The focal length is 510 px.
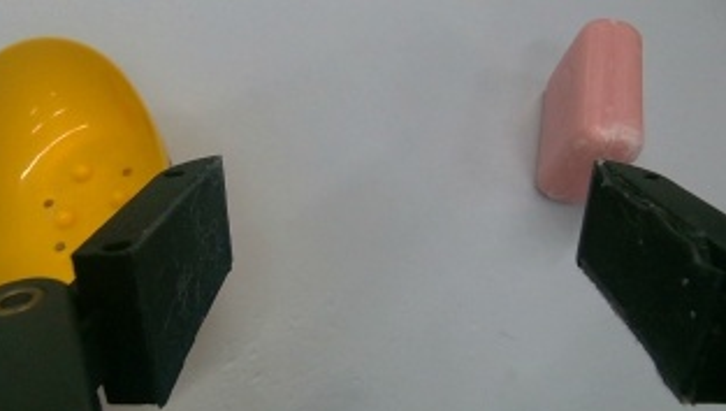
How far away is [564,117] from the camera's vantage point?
0.746 ft

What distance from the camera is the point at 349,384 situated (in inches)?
8.03

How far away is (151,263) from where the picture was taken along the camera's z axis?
0.077 meters

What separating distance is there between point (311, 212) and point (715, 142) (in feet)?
0.739

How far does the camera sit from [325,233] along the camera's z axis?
0.763ft

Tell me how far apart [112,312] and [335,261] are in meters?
0.155

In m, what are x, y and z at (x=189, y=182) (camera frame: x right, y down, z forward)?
(-0.032, -0.004, 0.093)

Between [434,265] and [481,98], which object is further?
[481,98]

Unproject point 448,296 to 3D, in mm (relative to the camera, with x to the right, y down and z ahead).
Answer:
(38, 40, 224)

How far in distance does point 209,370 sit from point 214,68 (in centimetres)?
15.6

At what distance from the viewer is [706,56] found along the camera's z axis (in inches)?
11.82

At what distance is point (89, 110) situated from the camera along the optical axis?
0.212 metres

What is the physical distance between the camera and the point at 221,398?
0.199 m

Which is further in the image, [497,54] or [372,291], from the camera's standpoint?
[497,54]

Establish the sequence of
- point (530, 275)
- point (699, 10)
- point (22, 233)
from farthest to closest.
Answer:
point (699, 10) > point (530, 275) > point (22, 233)

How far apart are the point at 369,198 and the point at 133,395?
0.563ft

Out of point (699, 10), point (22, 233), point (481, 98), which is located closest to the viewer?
point (22, 233)

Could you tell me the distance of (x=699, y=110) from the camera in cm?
28.1

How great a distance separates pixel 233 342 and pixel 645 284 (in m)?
0.165

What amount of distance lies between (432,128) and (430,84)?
2.9 centimetres

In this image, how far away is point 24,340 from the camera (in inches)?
2.53

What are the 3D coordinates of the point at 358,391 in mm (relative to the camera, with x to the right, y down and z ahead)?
(-2, 75, 203)
